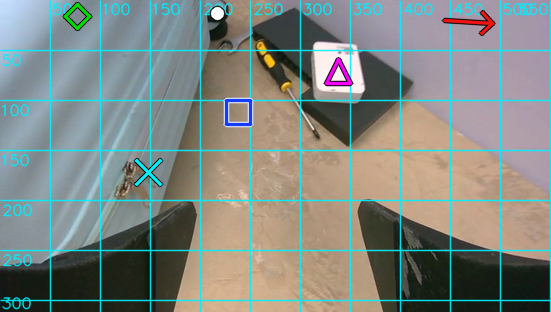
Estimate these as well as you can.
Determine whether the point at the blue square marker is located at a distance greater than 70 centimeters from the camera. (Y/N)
N
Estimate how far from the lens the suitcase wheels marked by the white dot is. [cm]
about 47 centimeters
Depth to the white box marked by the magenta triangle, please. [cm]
about 41 centimeters
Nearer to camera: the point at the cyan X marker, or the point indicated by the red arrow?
the point at the cyan X marker
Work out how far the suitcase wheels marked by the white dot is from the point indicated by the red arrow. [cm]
about 39 centimeters
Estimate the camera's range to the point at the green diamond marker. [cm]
about 17 centimeters
